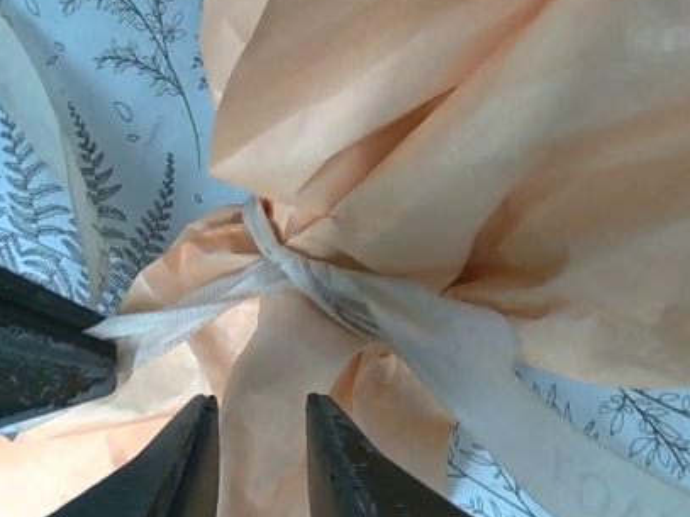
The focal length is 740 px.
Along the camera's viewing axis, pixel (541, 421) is 18.1 centimeters out.
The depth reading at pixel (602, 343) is 14.8 centimeters.
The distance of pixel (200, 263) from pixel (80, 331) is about 3.2 centimeters.
